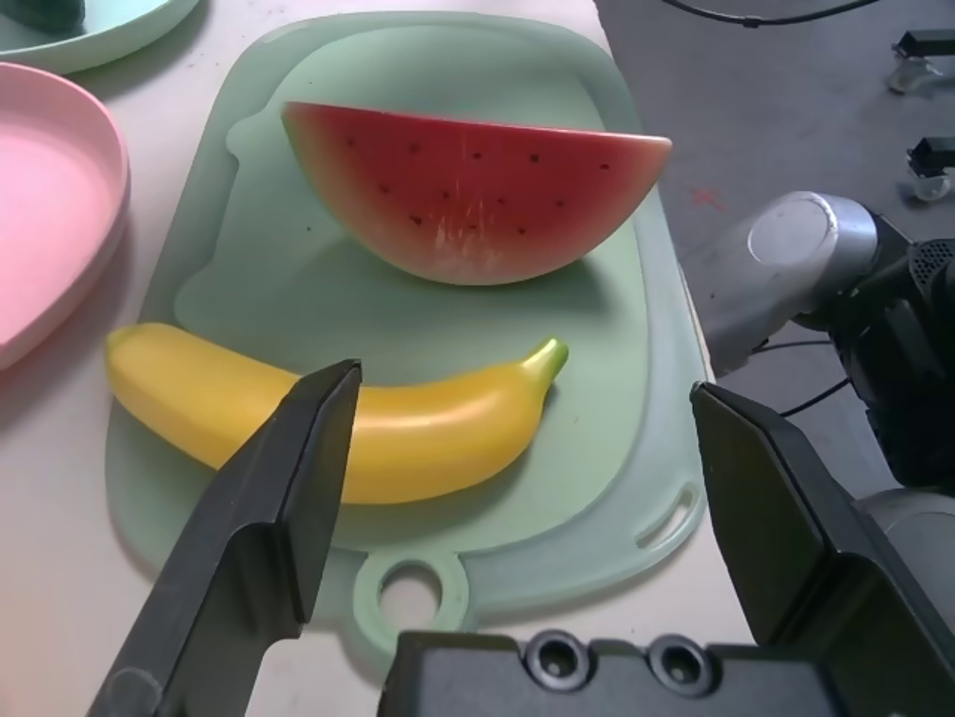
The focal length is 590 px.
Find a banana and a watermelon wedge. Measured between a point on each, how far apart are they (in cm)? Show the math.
Banana: pixel (429, 439), depth ≈ 17.2 cm
Watermelon wedge: pixel (463, 202), depth ≈ 20.9 cm
Offset in the image plane ≈ 8.0 cm
Depth offset = 20.9 - 17.2 = 3.7 cm
Distance = sqrt(offset in the image plane^2 + depth offset^2) = sqrt(8.0^2 + 3.7^2) = 8.8 cm
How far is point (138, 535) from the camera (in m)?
0.19
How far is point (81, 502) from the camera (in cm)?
19.2
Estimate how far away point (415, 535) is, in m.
0.18
